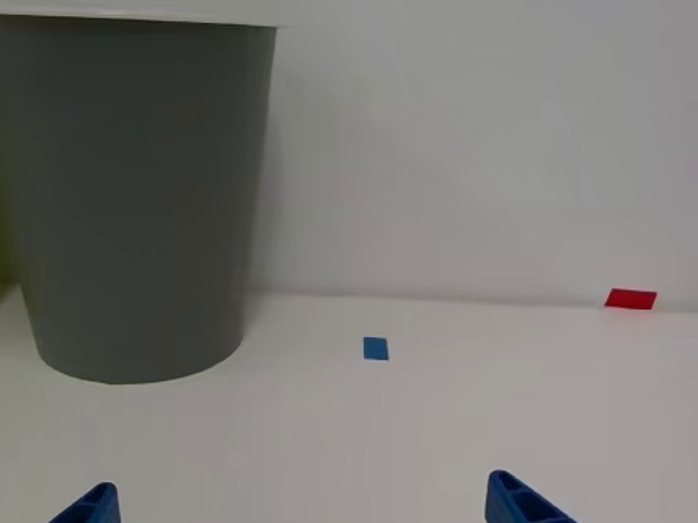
> Determine the physical width of the gray bin. Give it in centimetres.
Approx. 15.9 cm.
> Depth to the gray bin, please. Give it in centimetres.
Approx. 37.3 cm.
